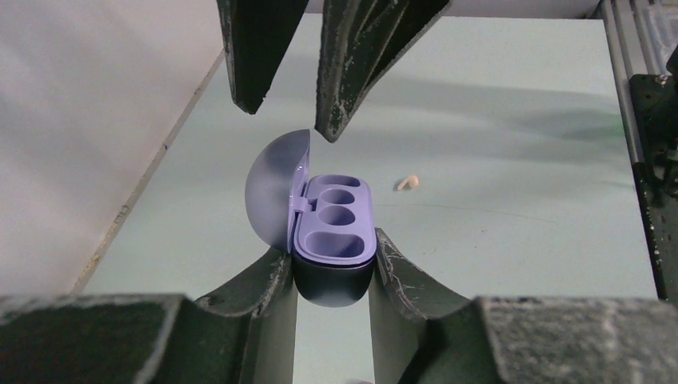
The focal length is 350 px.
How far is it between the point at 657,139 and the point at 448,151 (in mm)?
275

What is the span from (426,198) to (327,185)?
36.7 centimetres

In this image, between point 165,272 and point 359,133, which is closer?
point 165,272

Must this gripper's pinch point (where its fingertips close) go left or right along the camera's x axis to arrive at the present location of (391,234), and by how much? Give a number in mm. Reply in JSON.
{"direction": "right", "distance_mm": 68}

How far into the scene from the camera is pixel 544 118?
0.521 metres

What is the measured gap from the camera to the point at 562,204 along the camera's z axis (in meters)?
0.447

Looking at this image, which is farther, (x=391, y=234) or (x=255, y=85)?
(x=391, y=234)

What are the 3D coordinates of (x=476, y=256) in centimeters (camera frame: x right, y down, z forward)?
(16.7, 8.0, 42.6)

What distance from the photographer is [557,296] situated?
1.281 ft

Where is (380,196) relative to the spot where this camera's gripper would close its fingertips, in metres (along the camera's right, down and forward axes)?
(0.057, -0.013, 0.339)

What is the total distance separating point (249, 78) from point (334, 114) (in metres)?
0.047

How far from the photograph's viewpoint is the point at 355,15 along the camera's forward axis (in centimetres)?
10.9

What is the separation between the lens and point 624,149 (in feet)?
1.563

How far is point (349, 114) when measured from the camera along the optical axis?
13.3cm

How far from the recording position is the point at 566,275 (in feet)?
1.314

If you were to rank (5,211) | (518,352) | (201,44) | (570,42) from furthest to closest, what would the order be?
(201,44)
(570,42)
(5,211)
(518,352)

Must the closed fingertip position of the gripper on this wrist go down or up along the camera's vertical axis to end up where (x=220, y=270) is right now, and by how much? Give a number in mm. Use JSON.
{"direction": "down", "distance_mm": 87}

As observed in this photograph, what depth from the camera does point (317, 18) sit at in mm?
733

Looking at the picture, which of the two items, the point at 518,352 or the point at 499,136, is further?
the point at 499,136

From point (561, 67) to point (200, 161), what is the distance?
623 mm

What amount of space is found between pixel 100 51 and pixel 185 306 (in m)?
0.594

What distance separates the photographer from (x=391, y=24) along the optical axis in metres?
0.120

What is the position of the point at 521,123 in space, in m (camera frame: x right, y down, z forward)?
(0.275, -0.105, 0.522)

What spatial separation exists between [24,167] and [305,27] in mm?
538

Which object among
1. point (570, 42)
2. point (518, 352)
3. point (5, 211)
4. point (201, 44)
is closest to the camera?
point (518, 352)

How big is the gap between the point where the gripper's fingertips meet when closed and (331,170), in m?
0.379

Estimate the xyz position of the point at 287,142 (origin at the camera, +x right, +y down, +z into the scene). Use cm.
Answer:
(-1.9, -1.8, 12.1)
